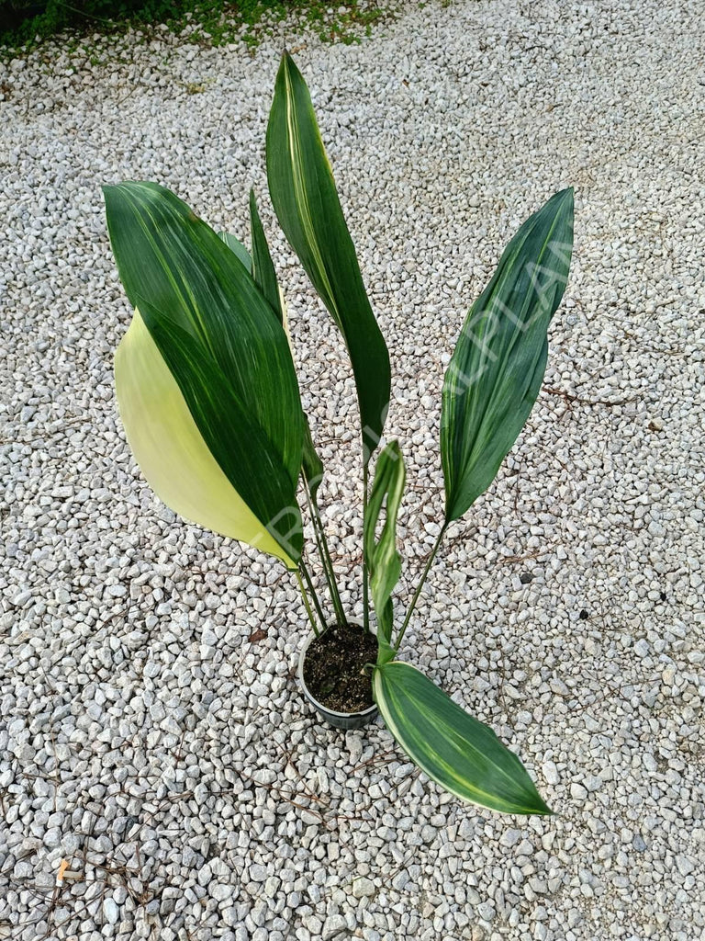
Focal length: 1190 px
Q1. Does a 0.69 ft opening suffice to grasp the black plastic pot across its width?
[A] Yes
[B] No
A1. [A]

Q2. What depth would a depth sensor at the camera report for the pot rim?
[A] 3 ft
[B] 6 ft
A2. [B]

